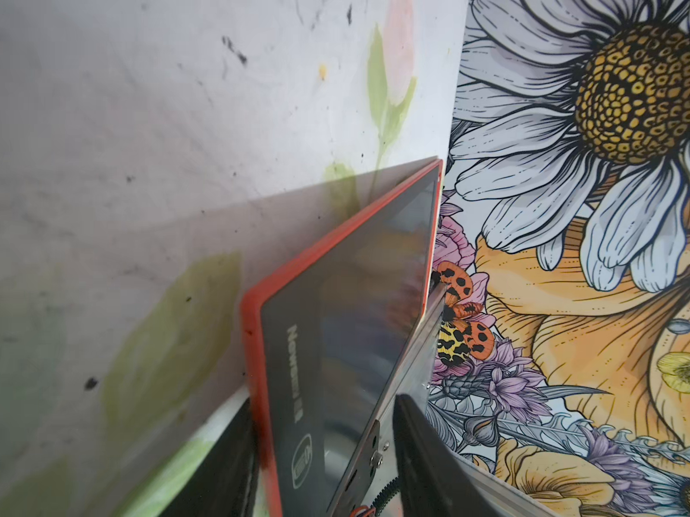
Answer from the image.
What is the direct line distance between pixel (425, 455) and pixel (471, 427) (cm)?

roughly 48.2 cm

I want to know how far pixel (603, 241) is from the camera. I need it in cm.

roughly 30.3 cm

Give me the depth of pixel (410, 87). I need it in cm.

roughly 17.0 cm

I'm trying to tell which is farther from the camera, pixel (425, 455) or pixel (14, 23).

pixel (425, 455)

More than 20 cm between the camera and pixel (668, 366)?

yes

does pixel (257, 76) sit closer to the lens than pixel (471, 427) does

yes

Kindly provide the distance between pixel (257, 76) and pixel (14, 23). I need it in cm.

roughly 5.0 cm

